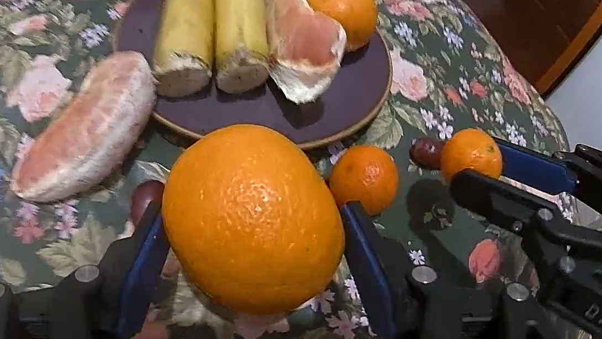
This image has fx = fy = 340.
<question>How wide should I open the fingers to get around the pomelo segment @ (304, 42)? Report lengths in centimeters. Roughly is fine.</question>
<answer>4</answer>
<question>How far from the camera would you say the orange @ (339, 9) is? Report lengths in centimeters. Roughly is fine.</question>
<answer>21</answer>
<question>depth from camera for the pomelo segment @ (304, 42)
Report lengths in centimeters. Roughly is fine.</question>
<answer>19</answer>
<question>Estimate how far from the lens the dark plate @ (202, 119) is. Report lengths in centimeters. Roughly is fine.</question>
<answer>19</answer>
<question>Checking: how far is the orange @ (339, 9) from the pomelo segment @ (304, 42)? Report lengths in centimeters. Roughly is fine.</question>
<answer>4</answer>
